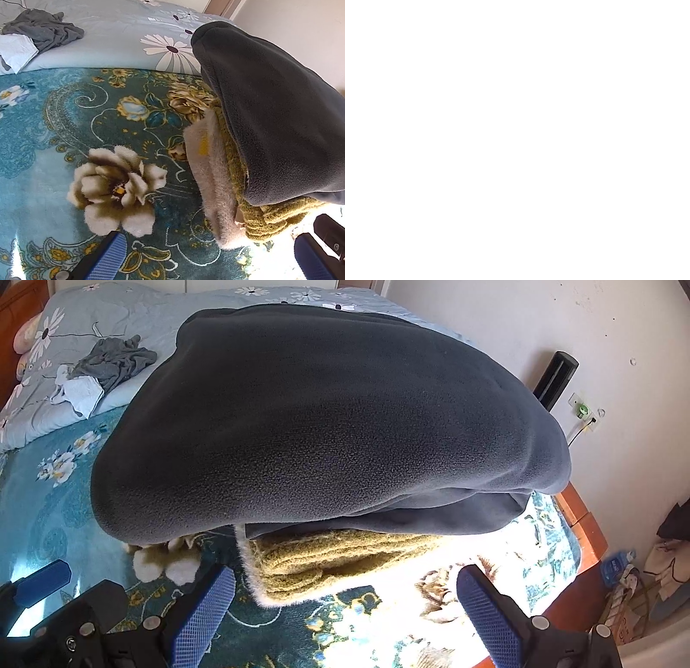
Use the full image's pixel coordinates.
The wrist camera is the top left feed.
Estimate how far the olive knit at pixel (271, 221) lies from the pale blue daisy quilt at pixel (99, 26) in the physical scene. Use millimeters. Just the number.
755
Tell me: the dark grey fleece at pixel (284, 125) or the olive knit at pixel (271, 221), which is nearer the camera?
dark grey fleece
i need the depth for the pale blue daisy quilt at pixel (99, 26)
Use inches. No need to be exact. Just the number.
24
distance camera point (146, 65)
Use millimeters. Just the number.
559
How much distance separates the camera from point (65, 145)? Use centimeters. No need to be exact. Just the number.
33
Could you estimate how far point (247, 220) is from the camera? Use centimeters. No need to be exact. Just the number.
22
